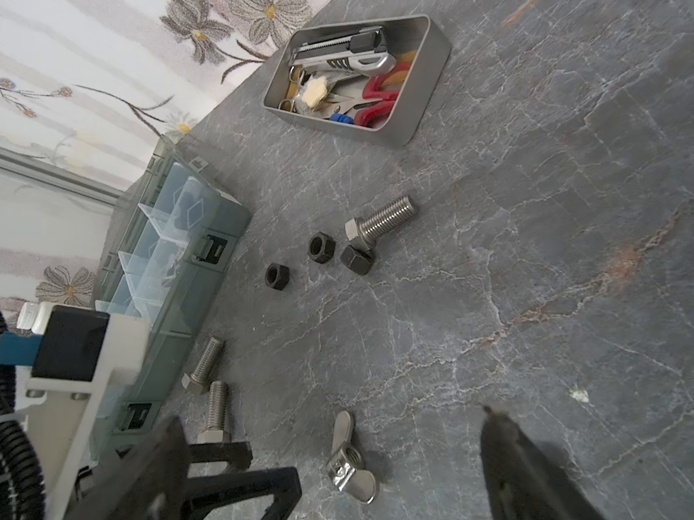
Prompt: Hey, is the shiny silver hexagonal nut at pixel (196, 386) at most 600 mm away from the gripper's fingertips if you measure in a straight line? Reply YES or NO.
Response: YES

Prompt: If the shiny silver hexagonal nut at pixel (196, 386) stays put, which way does the dark grey plastic organizer box at pixel (400, 26) go to reach it, right or left?
Response: Left

Prompt: Measured from the shiny silver hexagonal nut at pixel (196, 386), is the dark grey plastic organizer box at pixel (400, 26) up or down in the camera frame?
Response: Up

